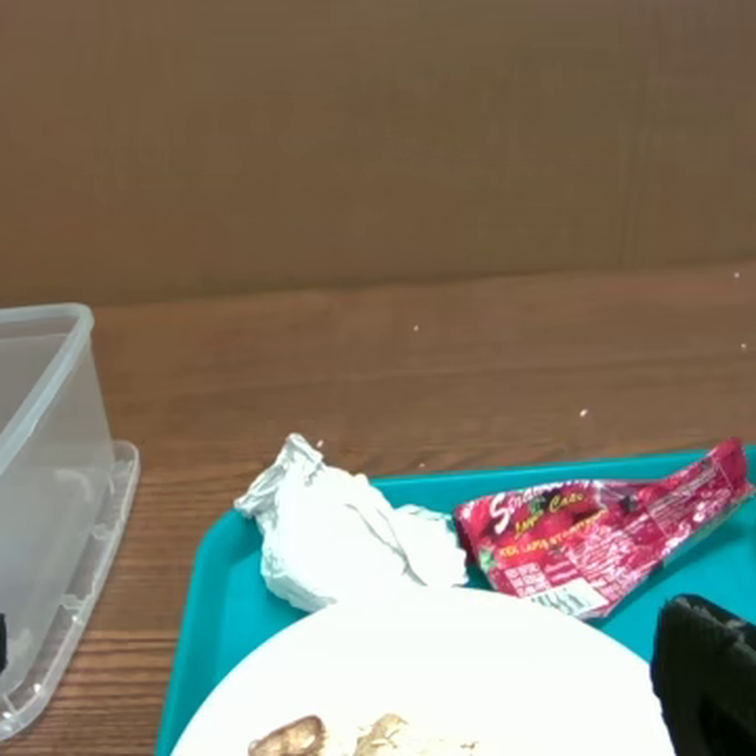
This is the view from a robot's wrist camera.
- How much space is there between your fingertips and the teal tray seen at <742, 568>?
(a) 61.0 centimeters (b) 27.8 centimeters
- (b)
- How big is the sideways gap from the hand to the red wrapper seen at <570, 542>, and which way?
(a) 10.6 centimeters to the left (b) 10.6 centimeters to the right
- (b)
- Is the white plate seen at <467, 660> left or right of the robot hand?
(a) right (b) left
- (a)
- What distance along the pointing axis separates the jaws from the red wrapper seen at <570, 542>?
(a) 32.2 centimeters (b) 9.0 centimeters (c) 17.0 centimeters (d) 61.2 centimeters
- (c)
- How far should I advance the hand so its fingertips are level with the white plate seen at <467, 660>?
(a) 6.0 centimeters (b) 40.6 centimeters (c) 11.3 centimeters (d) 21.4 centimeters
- (c)
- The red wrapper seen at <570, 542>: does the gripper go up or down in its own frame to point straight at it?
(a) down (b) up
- (a)
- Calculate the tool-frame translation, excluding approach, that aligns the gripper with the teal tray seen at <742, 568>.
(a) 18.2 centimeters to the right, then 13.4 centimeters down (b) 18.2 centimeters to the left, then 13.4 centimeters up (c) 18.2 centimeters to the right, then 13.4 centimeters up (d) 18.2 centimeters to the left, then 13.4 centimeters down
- (a)
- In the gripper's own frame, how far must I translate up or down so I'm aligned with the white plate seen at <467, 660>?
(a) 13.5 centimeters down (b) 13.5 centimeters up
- (a)
